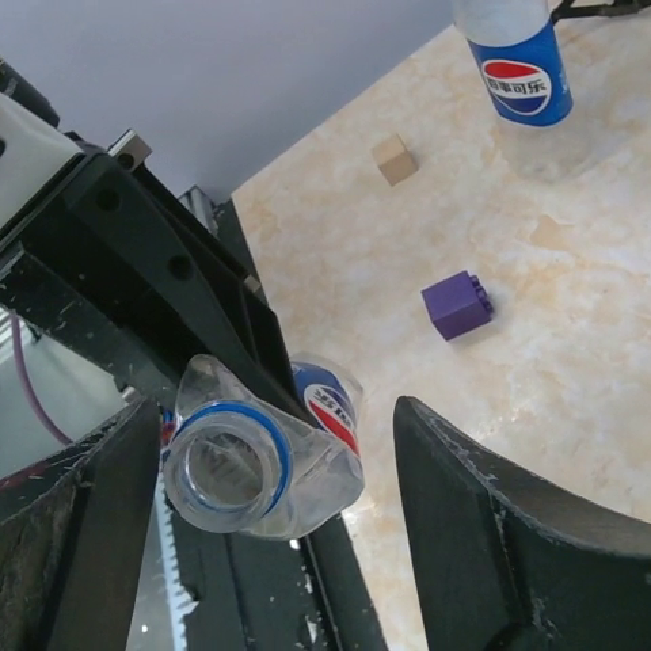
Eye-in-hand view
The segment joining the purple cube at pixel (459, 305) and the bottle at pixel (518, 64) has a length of 7 in.
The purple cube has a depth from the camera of 17 in.
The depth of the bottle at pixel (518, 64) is 15 in.
